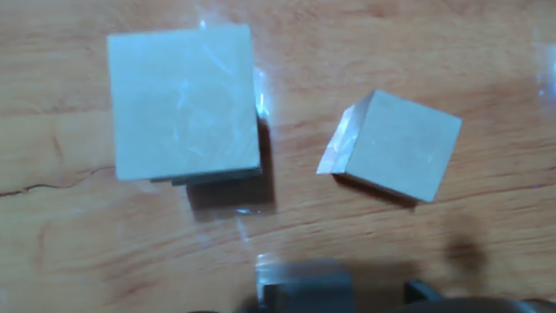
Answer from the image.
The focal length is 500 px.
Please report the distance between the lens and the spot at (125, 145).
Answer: Approx. 19.9 cm
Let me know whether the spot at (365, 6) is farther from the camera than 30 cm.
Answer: Yes
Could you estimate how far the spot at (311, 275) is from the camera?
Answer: Approx. 32.5 cm
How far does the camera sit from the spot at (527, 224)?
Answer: Approx. 38.6 cm
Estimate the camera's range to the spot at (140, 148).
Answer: Approx. 19.9 cm
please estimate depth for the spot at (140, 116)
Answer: Approx. 20.0 cm
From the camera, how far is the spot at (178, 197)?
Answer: Approx. 37.5 cm
